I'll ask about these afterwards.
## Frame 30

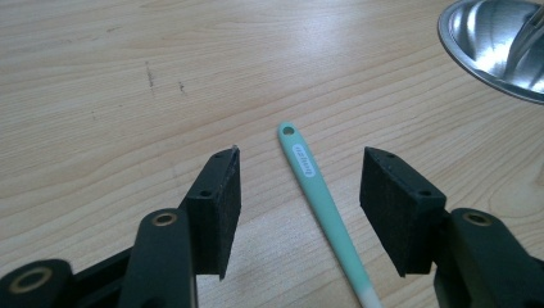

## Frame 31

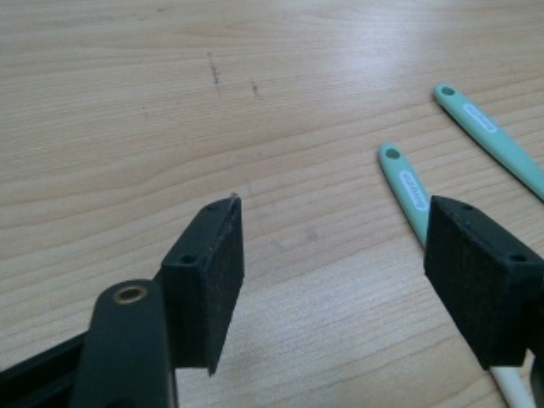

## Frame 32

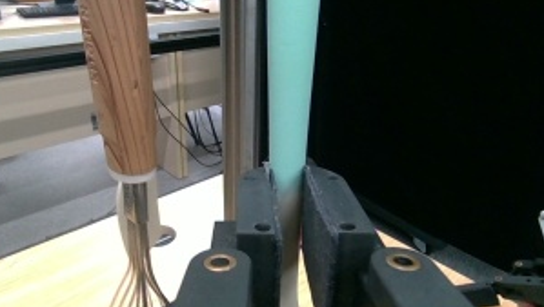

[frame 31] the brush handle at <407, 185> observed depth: 6.9 in
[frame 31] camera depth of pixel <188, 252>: 3.0 in
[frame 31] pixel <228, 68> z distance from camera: 8.9 in
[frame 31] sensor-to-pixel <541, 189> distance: 7.0 in
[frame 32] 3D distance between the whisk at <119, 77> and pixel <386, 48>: 48.3 in
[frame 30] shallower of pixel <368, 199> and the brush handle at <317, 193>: pixel <368, 199>
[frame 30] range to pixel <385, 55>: 9.1 in
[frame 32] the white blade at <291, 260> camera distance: 4.4 in
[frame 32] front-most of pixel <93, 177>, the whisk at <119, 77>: the whisk at <119, 77>
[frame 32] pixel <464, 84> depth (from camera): 42.6 in
